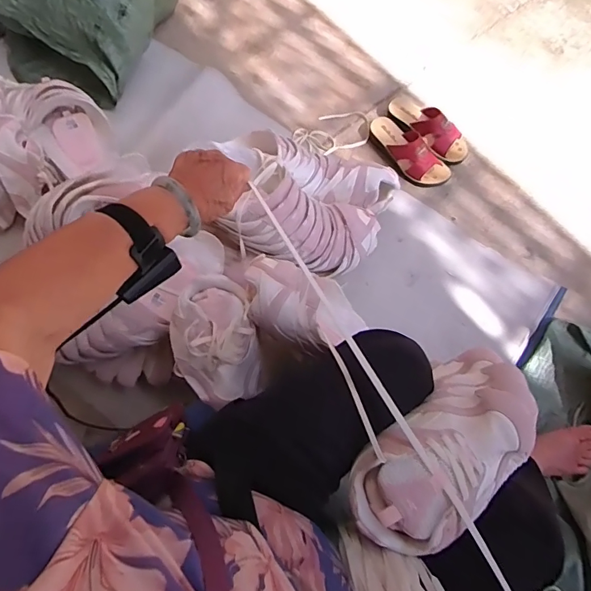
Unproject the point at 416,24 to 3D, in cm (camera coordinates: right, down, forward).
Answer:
(35.8, -80.2, 129.0)

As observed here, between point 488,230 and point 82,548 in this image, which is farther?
point 488,230

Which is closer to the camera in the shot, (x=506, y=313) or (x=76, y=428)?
(x=76, y=428)

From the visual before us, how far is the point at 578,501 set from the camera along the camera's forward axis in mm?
758

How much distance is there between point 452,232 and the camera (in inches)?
40.23

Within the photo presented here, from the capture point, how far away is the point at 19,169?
0.887 metres

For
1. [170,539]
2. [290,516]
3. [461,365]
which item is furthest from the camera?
[461,365]

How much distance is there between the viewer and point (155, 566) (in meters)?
0.246

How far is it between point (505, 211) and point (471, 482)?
2.581 ft

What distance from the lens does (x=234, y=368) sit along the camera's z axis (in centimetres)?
67.4

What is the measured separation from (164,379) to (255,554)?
0.530 meters

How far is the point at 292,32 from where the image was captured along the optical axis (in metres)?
1.229

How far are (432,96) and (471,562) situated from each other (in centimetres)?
115.1

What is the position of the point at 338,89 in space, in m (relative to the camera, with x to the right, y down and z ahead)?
(0.114, -0.549, 1.162)

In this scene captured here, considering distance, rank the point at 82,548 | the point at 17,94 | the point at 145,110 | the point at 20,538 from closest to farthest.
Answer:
1. the point at 20,538
2. the point at 82,548
3. the point at 17,94
4. the point at 145,110

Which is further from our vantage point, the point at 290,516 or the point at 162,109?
the point at 162,109

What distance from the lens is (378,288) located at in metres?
1.015

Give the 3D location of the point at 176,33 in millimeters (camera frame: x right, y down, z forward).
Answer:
(-331, -728, 1212)

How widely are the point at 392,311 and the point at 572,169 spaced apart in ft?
2.660

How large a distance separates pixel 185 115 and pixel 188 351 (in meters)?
0.720

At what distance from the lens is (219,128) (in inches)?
43.37

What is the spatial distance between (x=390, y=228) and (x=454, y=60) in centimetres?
63.6

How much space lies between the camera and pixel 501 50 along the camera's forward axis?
130.5 cm
